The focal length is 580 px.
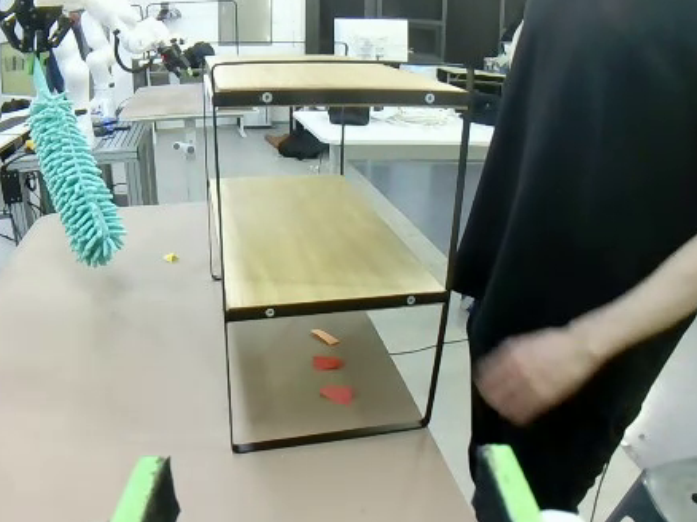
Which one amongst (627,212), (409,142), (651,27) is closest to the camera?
(651,27)

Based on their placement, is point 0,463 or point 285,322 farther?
point 285,322

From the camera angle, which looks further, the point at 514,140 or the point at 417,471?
the point at 514,140

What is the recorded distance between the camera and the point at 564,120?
0.563m

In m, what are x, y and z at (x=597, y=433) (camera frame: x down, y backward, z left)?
(0.206, -0.651, -0.311)

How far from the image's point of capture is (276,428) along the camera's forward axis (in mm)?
559

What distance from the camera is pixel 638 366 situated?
601 millimetres

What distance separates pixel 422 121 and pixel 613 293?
1.677 m

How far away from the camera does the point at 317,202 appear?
2.355 ft

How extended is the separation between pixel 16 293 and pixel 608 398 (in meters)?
0.902

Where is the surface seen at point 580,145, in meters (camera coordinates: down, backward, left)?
(-0.118, -0.555, -0.237)

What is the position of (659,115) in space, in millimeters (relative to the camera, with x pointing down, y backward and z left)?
(-138, -482, -293)

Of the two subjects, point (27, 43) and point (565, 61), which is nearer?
point (565, 61)

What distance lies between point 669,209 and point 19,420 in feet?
2.362

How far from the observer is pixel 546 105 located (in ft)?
1.924

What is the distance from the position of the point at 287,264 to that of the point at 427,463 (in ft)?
0.763

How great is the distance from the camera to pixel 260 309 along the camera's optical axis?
492 millimetres

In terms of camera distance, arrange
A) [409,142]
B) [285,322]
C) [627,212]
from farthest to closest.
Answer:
[409,142] > [285,322] > [627,212]

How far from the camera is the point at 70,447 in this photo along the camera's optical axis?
524 millimetres

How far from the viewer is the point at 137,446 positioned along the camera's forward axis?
0.534 m

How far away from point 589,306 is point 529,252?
0.093 metres

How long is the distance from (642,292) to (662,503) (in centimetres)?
70.1

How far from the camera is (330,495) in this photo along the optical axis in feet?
1.560
